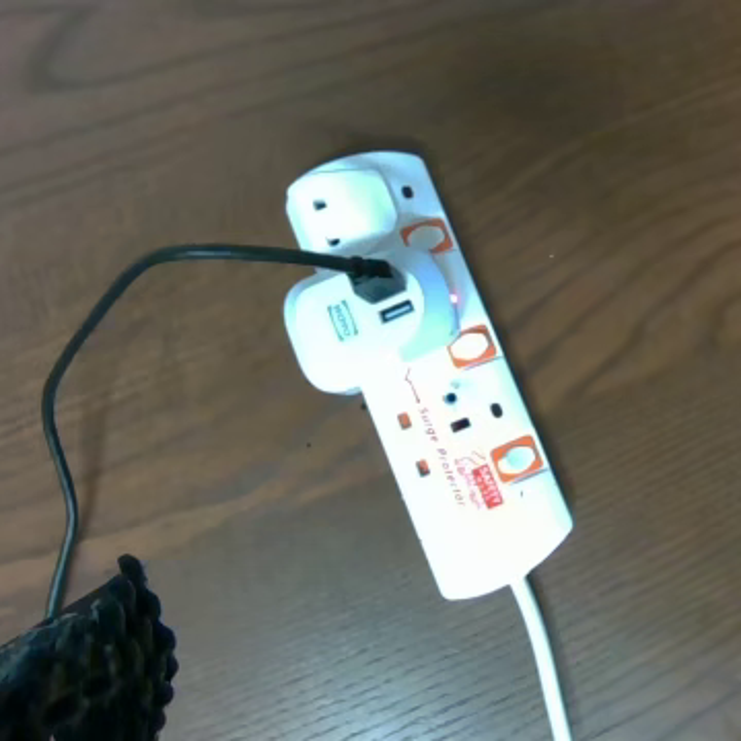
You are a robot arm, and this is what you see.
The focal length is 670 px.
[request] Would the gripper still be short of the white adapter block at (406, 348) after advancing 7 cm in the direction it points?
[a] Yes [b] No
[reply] a
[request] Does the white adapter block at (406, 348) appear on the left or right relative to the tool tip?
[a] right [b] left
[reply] b
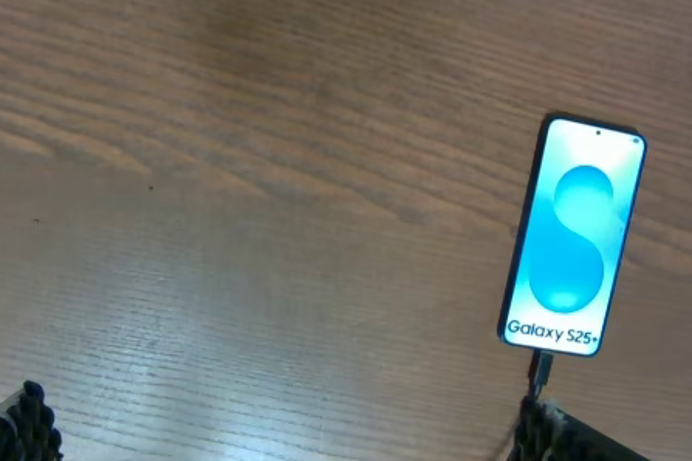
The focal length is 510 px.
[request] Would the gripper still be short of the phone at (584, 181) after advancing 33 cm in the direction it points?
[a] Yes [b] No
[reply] b
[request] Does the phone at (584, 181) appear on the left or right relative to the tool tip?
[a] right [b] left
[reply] a
